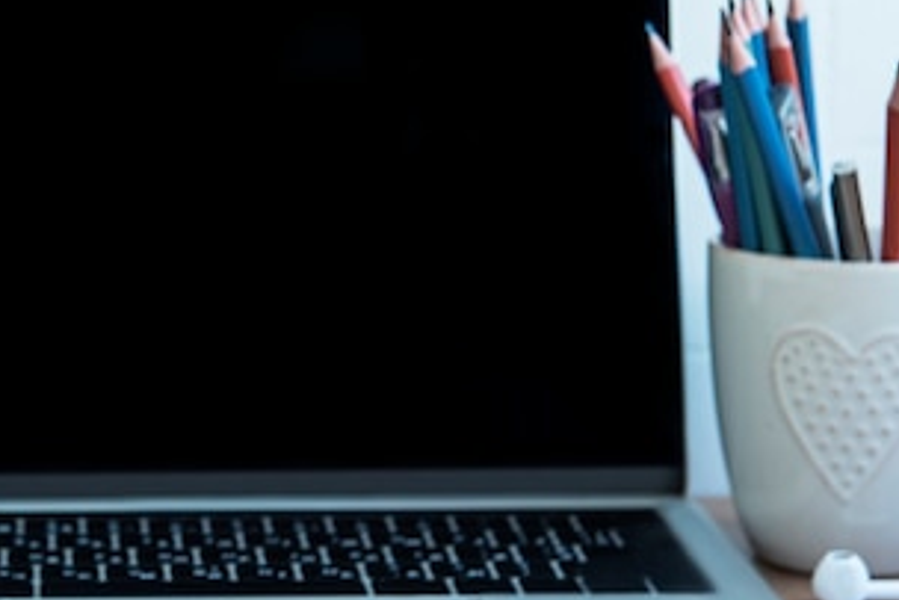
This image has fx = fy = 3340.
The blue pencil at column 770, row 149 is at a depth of 0.990 meters.
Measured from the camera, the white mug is 0.982 meters away.
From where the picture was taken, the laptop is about 1.063 meters away.
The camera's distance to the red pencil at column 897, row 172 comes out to 0.987 meters.
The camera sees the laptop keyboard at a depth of 0.999 meters.
